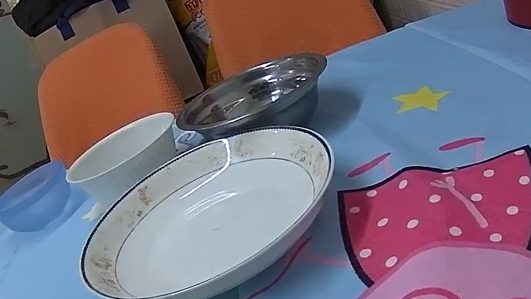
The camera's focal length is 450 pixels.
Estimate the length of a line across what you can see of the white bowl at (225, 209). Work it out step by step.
True span ≈ 16.4 cm
Edges: (93, 290), (329, 147)
Span in the image = √((329 − 93)² + (290 − 147)²) = 276 px
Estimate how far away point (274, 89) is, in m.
0.415
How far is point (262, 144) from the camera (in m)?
0.328
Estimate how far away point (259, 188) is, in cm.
31.0
